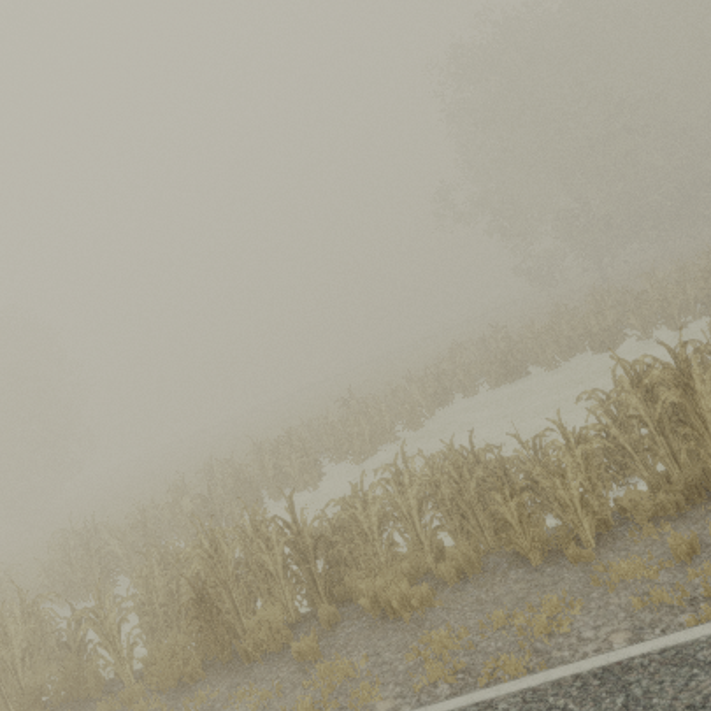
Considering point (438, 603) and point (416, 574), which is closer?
point (438, 603)

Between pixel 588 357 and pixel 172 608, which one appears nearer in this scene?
pixel 172 608

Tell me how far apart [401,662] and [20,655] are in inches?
264

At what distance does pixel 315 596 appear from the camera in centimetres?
835

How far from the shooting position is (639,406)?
25.6 ft

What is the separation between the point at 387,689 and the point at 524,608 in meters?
1.78

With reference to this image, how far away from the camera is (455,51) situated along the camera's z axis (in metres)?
34.2

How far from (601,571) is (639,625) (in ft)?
3.82

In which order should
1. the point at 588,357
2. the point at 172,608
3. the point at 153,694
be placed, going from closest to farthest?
the point at 153,694
the point at 172,608
the point at 588,357

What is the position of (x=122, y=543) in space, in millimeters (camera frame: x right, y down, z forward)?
(-6507, 5232, 14871)

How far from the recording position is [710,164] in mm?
34515

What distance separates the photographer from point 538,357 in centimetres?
2110

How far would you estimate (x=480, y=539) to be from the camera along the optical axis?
8497 mm

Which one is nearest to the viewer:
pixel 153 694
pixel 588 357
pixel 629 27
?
pixel 153 694

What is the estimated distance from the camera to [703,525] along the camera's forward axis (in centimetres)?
677

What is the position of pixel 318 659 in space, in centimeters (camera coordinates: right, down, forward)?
(-50, 387, 701)

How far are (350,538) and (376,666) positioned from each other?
3025 mm

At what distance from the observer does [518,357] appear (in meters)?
20.8

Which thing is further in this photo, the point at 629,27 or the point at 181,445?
the point at 181,445

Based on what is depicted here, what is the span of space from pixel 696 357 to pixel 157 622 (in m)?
9.66

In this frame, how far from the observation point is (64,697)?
28.4 ft

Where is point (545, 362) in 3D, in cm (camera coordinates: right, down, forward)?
(652, 31, 2042)
